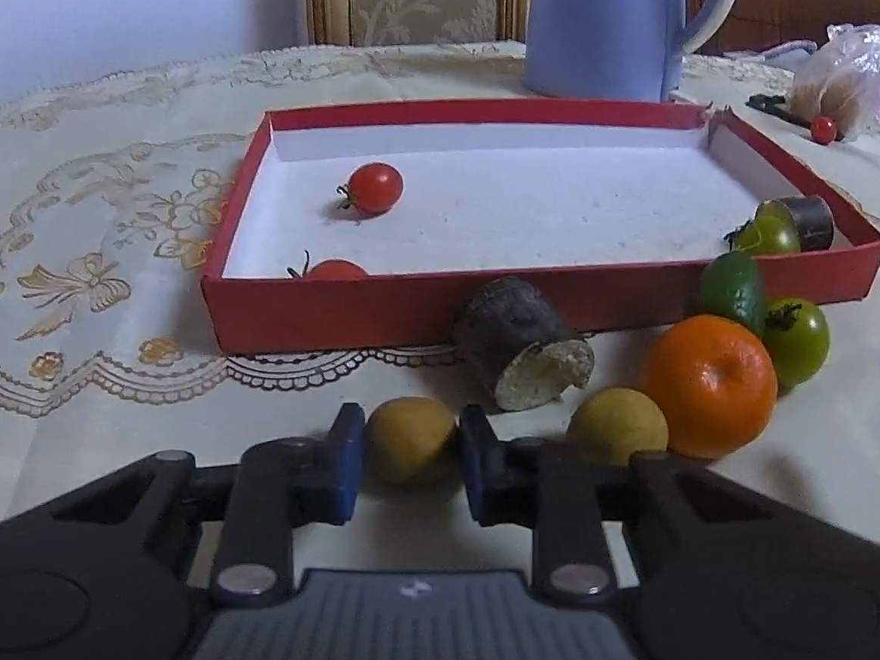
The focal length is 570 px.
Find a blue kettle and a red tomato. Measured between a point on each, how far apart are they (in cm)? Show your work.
Blue kettle: at (610, 29), depth ≈ 41.8 cm
Red tomato: at (373, 190), depth ≈ 27.1 cm
Gap in the image plane ≈ 24.5 cm
Depth gap = 41.8 - 27.1 = 14.7 cm
Straight-line distance = √(gap in the image plane² + depth gap²) = √(24.5² + 14.7²) = 28.6 cm
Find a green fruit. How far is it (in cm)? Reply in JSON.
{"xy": [732, 290], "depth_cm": 16.7}
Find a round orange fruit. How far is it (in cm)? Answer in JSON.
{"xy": [711, 379], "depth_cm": 14.6}
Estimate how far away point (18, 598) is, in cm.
4.8
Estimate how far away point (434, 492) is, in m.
0.150
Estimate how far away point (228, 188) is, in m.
0.315
